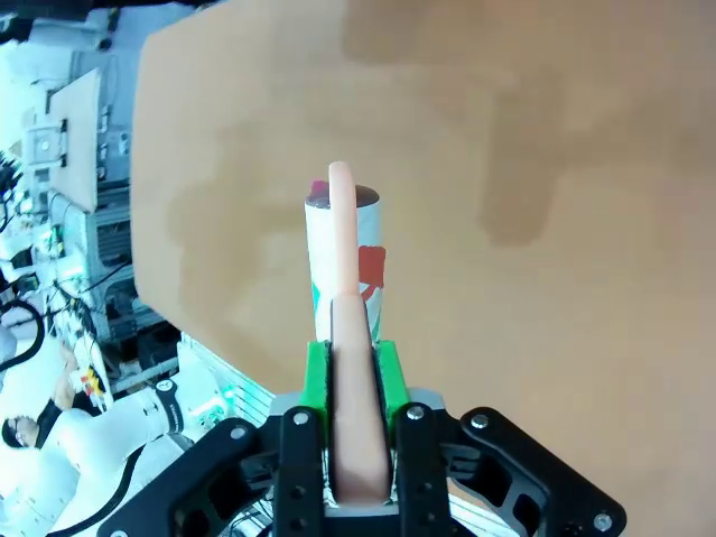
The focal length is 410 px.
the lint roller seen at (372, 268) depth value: 225 millimetres
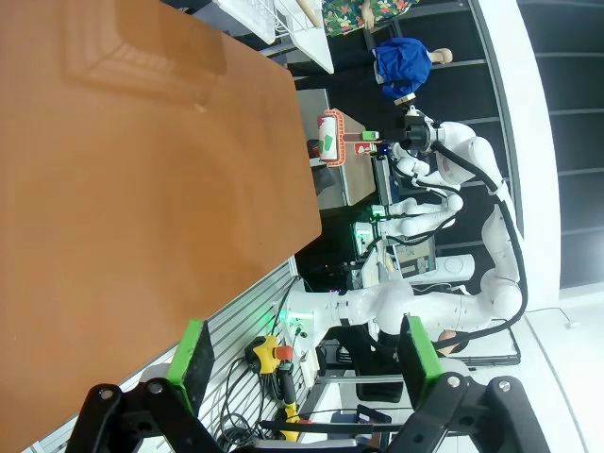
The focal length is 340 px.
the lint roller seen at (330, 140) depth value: 774 millimetres
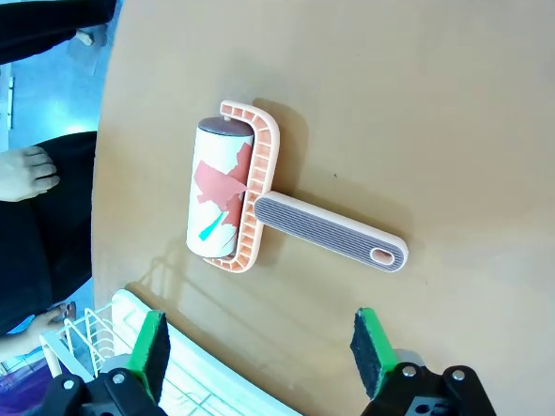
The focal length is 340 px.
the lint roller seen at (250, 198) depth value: 249 millimetres
